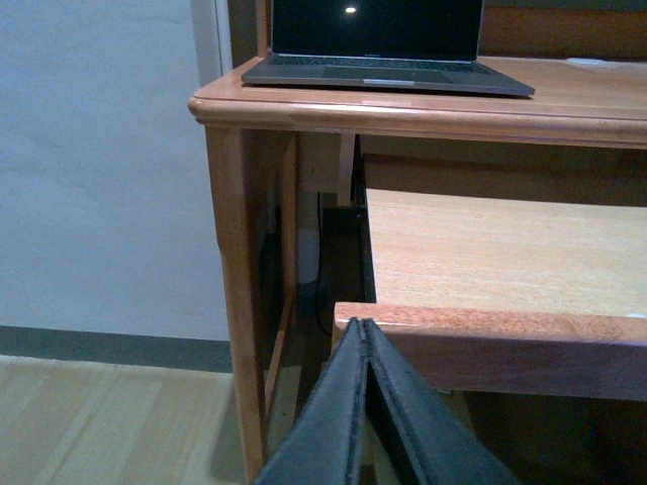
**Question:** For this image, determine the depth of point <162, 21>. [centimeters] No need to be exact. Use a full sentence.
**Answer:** The camera is separated from point <162, 21> by 59 centimeters.

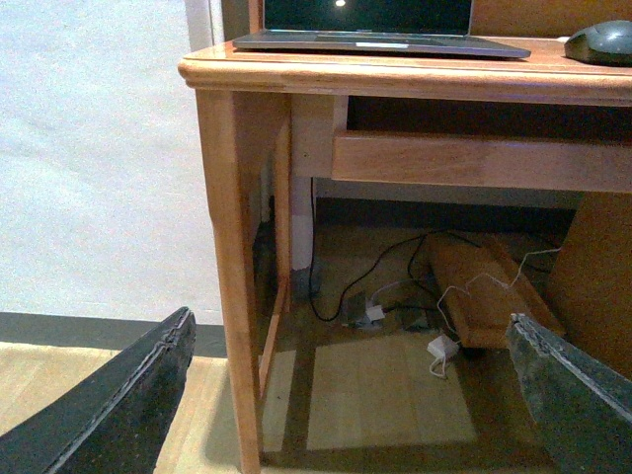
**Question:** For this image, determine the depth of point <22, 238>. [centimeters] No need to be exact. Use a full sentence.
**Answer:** The camera is separated from point <22, 238> by 80 centimeters.

